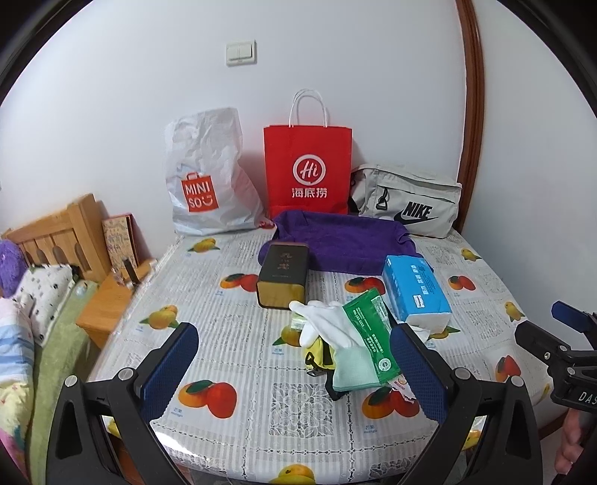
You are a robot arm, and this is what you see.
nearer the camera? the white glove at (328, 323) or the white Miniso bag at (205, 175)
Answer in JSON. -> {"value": "white glove"}
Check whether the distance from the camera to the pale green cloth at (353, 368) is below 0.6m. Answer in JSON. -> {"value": true}
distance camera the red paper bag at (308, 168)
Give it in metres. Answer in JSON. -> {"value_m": 0.571}
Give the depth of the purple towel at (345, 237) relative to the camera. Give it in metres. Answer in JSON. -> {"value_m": 0.583}
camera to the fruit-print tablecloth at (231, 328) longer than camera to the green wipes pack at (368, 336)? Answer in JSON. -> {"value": true}
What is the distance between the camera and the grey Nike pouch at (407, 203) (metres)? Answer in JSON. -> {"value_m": 0.571}
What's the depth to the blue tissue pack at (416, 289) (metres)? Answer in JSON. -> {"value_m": 0.343}
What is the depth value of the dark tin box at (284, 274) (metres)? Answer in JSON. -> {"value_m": 0.373}
